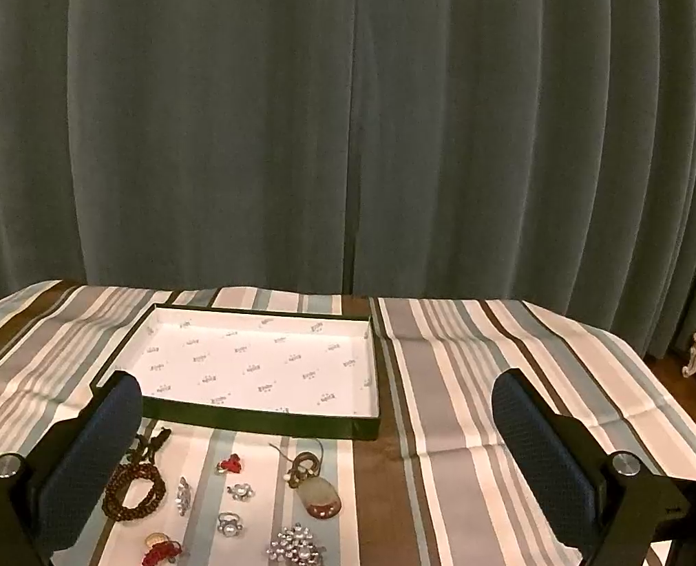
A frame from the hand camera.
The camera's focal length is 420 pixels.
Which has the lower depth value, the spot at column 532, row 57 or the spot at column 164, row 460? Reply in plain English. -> Looks like the spot at column 164, row 460.
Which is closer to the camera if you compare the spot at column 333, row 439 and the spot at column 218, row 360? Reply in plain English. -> The spot at column 333, row 439 is closer.
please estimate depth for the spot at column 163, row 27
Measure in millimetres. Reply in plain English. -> Roughly 708 millimeters from the viewpoint.
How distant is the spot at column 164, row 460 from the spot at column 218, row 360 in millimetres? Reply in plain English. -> Estimated: 184 millimeters.
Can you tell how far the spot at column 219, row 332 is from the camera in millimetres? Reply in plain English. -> About 603 millimeters.
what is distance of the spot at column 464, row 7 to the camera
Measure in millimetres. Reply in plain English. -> It's roughly 776 millimeters from the lens.
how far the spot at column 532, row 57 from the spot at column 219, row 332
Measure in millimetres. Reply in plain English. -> They're about 881 millimeters apart.
